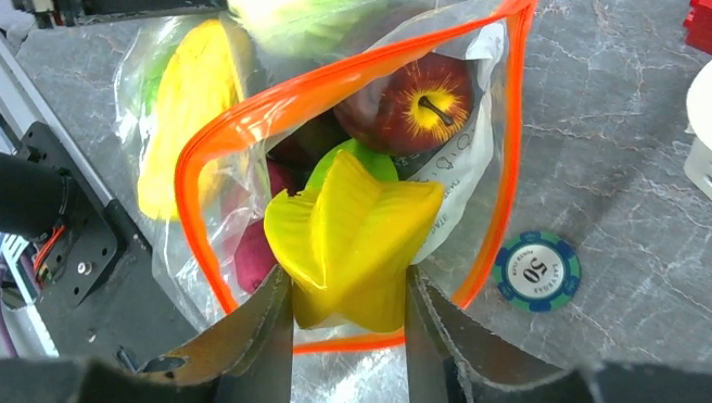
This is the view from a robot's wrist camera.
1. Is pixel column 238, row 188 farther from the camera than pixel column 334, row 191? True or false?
true
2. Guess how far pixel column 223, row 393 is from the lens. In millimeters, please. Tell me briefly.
I'd estimate 59 millimetres.
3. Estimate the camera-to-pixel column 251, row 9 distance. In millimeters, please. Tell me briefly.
That's 264 millimetres.
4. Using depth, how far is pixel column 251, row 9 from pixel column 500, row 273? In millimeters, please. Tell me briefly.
I'd say 196 millimetres.
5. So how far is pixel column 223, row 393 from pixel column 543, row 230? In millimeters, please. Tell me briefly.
About 207 millimetres.
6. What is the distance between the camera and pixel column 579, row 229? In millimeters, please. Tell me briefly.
Maybe 227 millimetres.
